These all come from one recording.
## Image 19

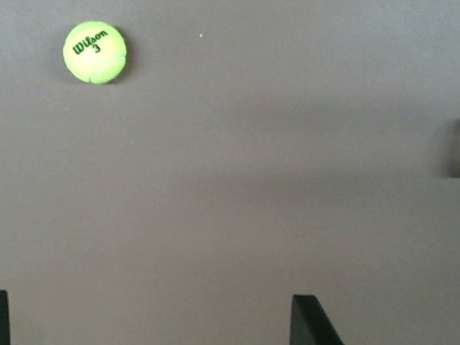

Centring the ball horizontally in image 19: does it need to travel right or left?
Right.
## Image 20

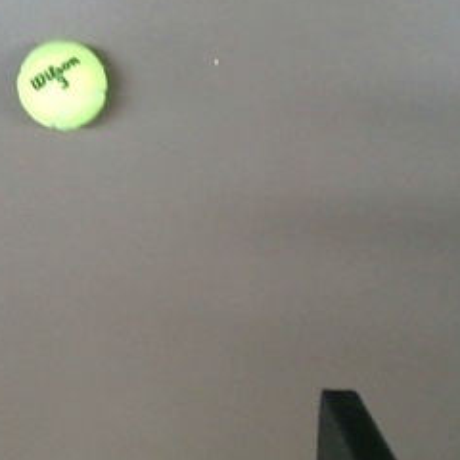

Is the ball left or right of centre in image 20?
Left.
